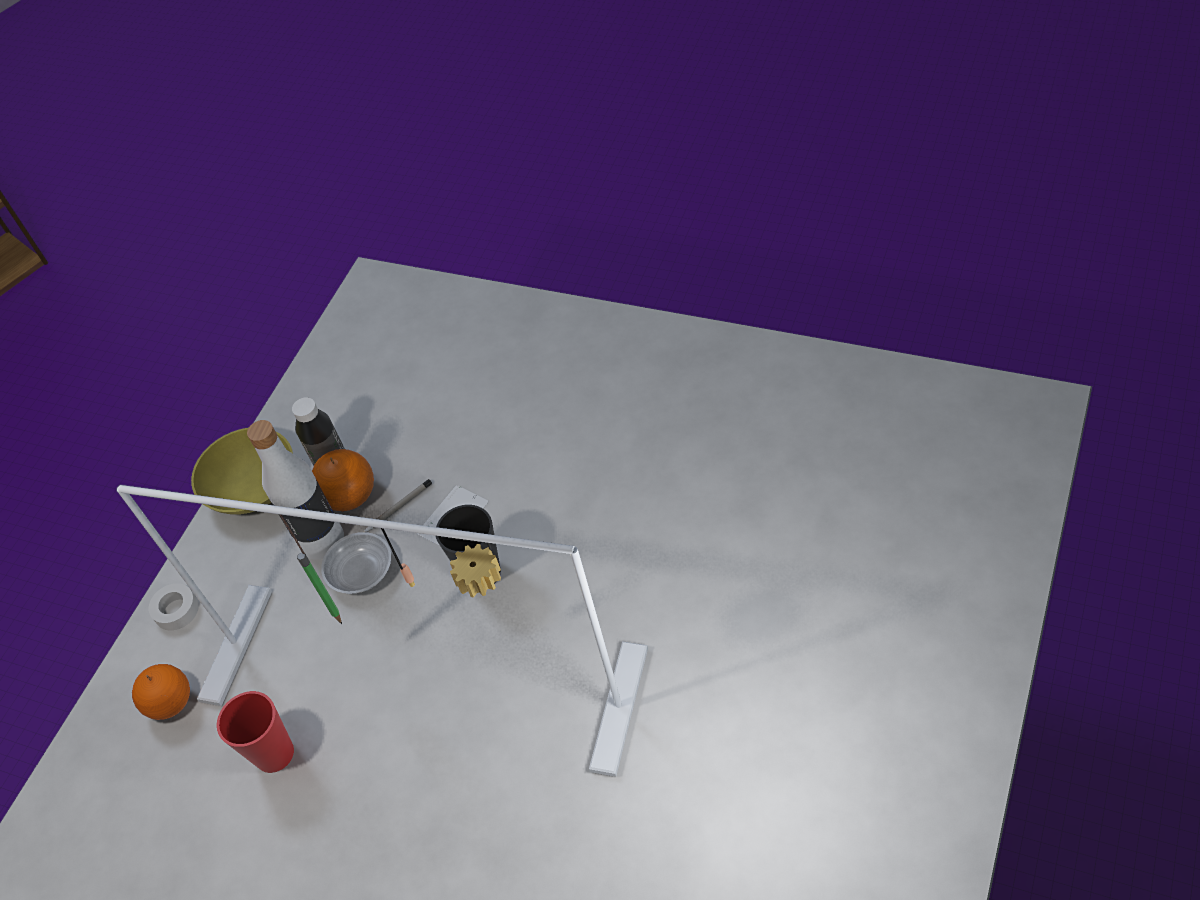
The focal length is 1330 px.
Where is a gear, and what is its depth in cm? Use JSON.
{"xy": [475, 570], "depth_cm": 126.1}
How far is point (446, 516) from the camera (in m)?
1.58
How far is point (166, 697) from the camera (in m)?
1.54
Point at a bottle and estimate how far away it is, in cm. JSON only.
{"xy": [294, 491], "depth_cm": 157.7}
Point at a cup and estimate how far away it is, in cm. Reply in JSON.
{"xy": [250, 725], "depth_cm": 151.0}
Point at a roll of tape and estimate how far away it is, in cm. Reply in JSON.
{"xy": [178, 616], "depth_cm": 164.1}
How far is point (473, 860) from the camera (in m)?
1.42
